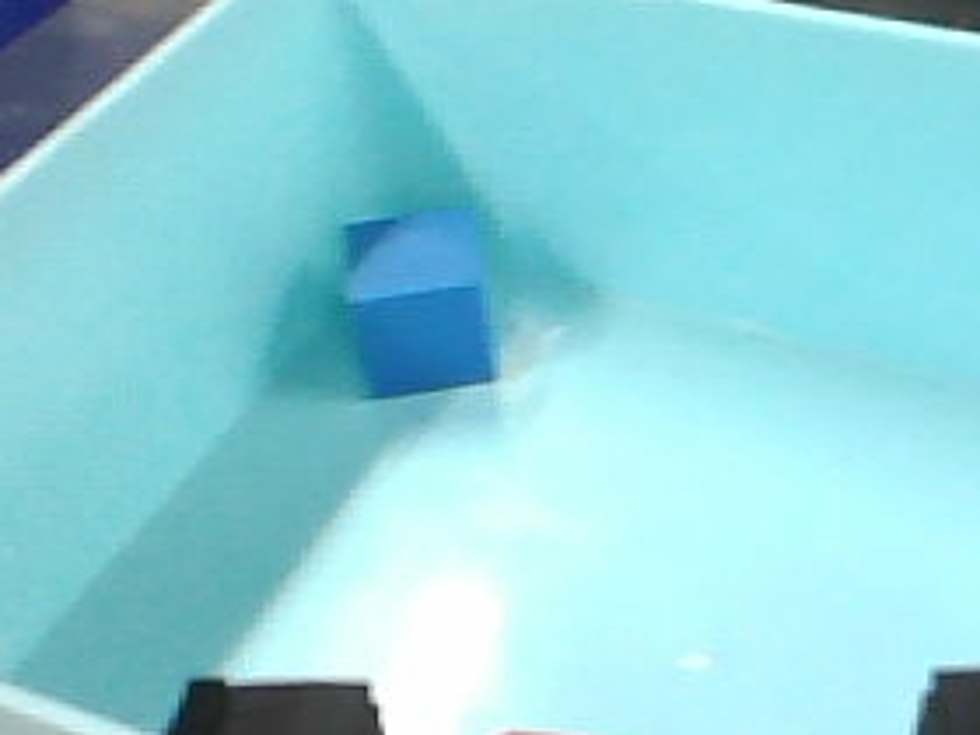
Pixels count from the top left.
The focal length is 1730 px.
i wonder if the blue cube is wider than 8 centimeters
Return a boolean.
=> false
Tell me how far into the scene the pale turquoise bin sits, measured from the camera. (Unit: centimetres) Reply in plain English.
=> About 45.6 centimeters from the camera.
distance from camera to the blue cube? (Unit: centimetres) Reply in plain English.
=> Roughly 44.9 centimeters.
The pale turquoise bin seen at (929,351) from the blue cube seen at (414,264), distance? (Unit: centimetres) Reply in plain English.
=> ~13.7 centimeters
